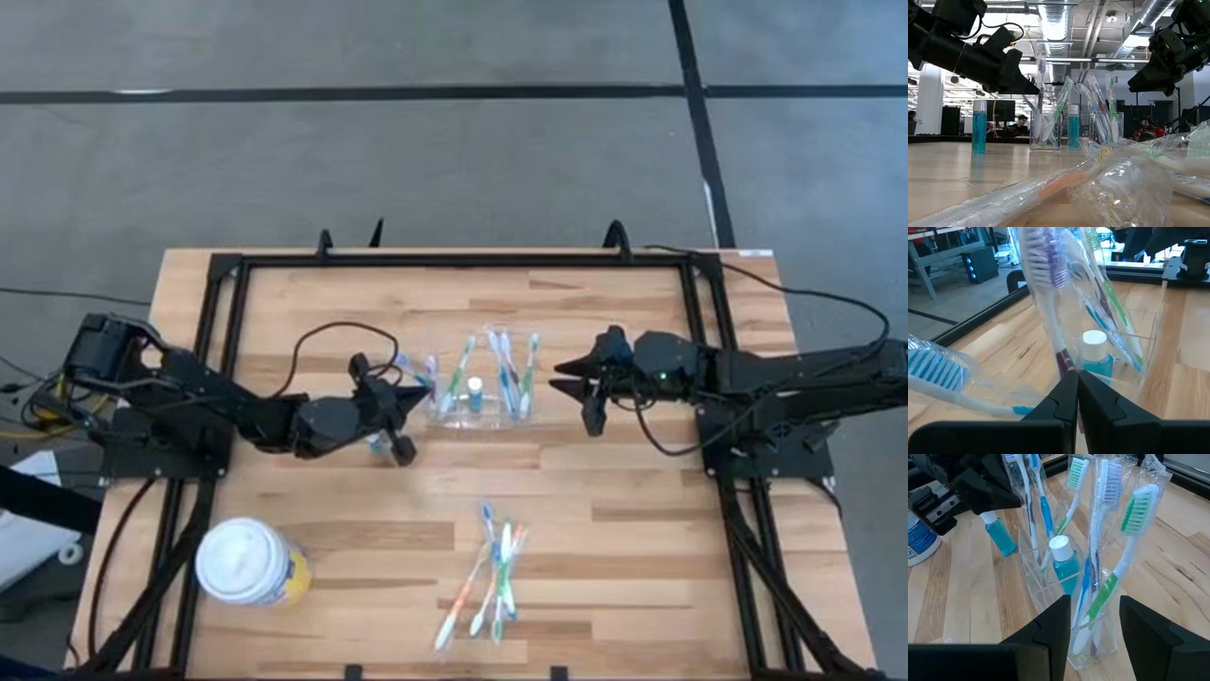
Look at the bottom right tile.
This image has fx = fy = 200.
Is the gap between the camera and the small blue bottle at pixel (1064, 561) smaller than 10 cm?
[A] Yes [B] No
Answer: [B] No
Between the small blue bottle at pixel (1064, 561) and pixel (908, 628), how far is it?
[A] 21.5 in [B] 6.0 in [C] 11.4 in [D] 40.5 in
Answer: [C] 11.4 in
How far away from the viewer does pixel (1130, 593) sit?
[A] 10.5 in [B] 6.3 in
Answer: [A] 10.5 in
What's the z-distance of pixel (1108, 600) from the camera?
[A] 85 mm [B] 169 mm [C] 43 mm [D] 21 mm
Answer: [B] 169 mm
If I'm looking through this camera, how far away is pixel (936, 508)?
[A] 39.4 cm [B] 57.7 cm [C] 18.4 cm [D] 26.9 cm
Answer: [D] 26.9 cm
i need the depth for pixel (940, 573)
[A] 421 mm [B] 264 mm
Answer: [A] 421 mm
